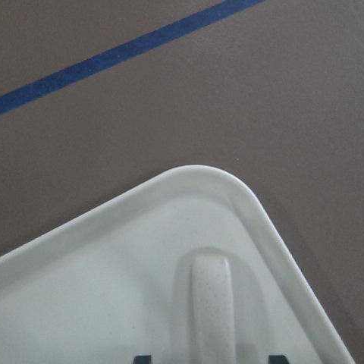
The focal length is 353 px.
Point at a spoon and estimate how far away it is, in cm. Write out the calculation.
Position in the image: (210, 303)
Opposite edges: (192, 309), (233, 307)
Size in pixels = √((233 − 192)² + (309 − 307)²) = 41 px
True size ≈ 1.9 cm
Distance from the camera = focal length × true size / size in pixels = 353 × 1.9 / 41 = 16.4 cm
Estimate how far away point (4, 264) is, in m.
0.159
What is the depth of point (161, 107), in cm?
19.1
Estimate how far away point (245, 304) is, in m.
0.168
